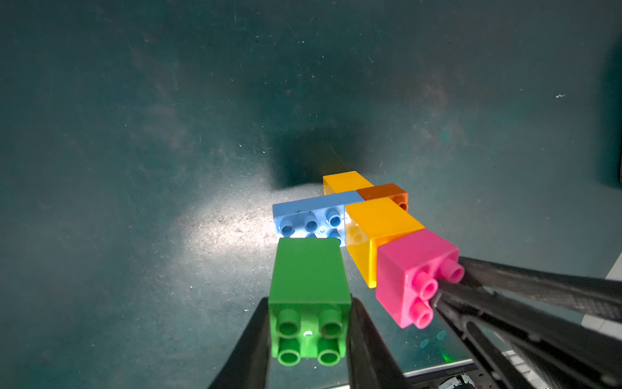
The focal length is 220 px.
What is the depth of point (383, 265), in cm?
10.7
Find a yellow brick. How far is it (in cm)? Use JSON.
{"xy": [379, 222], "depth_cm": 12.2}
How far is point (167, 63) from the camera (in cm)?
14.6
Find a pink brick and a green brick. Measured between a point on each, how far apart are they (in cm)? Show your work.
Pink brick: pixel (418, 260), depth ~ 9.8 cm
Green brick: pixel (309, 301), depth ~ 8.2 cm
Difference in the image plane ~ 5.0 cm
Depth difference = 9.8 - 8.2 = 1.6 cm
Distance = sqrt(difference in the image plane**2 + depth difference**2) = sqrt(5.0**2 + 1.6**2) = 5.2 cm
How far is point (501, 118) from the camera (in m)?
0.207
